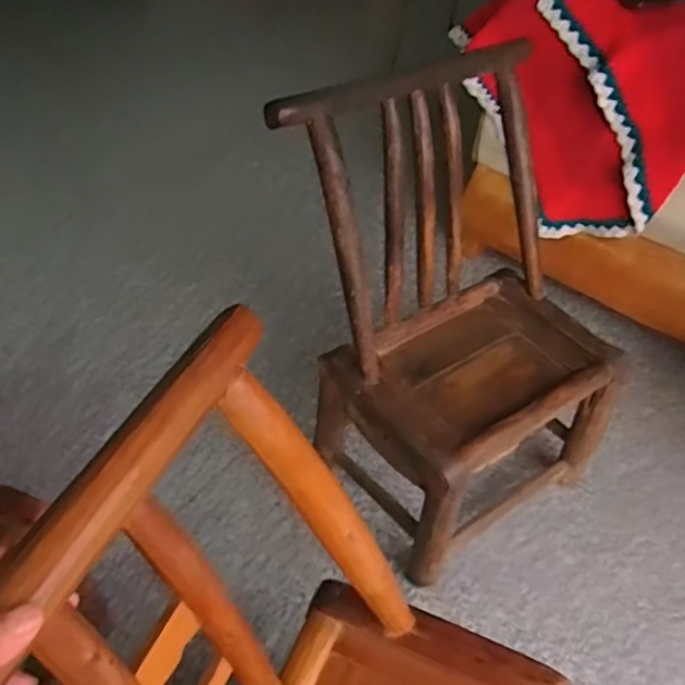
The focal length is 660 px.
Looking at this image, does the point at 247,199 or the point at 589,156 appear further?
the point at 247,199

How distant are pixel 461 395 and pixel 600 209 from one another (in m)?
0.524

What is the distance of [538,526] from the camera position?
1036 millimetres

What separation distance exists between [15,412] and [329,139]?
0.735 meters

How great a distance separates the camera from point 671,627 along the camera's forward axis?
941mm

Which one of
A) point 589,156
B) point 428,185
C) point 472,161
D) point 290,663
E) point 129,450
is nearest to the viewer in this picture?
point 129,450

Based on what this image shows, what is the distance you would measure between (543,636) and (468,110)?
2.926 ft

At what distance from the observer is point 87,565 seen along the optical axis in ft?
1.163

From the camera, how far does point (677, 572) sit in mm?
998

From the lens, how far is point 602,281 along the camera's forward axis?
4.163ft

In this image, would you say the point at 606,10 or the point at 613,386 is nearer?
the point at 613,386

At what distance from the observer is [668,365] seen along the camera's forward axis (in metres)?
1.286

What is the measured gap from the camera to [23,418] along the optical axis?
111.2cm

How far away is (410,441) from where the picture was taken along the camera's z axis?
79.1 centimetres

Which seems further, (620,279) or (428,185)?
(620,279)

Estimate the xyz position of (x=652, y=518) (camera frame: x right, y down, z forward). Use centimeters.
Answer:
(49.7, 28.1, 106.0)

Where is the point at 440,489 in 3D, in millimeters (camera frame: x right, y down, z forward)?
(117, 175, 787)

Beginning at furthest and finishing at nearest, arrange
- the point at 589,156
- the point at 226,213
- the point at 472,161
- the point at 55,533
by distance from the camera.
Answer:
the point at 226,213 > the point at 472,161 > the point at 589,156 > the point at 55,533

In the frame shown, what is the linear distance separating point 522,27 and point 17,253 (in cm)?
106.3

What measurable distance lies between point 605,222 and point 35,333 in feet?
3.510

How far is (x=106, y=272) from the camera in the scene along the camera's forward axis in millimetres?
1361

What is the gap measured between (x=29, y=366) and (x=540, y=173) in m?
1.007

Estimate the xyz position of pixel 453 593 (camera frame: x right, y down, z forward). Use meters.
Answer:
(0.161, 0.361, 0.954)
